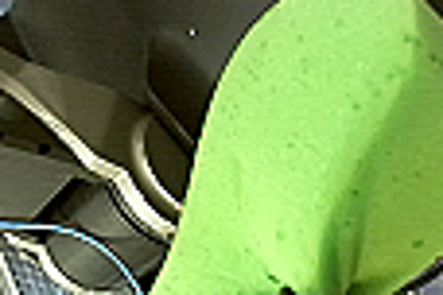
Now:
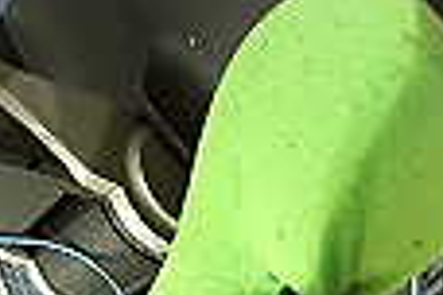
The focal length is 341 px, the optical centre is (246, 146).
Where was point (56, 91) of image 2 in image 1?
[62, 81]
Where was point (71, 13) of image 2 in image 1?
[75, 9]
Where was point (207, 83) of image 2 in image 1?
[208, 73]
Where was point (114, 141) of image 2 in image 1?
[119, 129]
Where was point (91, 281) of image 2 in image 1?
[100, 265]
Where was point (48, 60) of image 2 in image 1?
[53, 56]
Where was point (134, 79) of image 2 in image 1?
[137, 71]
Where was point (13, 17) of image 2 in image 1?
[19, 15]
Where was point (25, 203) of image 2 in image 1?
[36, 190]
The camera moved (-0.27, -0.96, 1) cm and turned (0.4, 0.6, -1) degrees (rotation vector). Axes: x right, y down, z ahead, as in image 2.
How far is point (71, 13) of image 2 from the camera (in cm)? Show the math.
In image 1: (75, 9)
Lens distortion: small
With the camera's turn undone = (75, 9) rotated by (-0.4, -0.6, 1) degrees = (73, 8)
Disparity in y = 8 - 13 = -5 px, too small to triangulate
Depth by eye ≈ 36.8 cm
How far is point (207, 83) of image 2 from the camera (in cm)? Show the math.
In image 1: (208, 73)
Lens distortion: small
With the camera's turn undone = (208, 73) rotated by (-0.4, -0.6, 1) degrees = (206, 75)
Disparity in y = 75 - 83 = -8 px, too small to triangulate
Depth by eye ≈ 28.2 cm
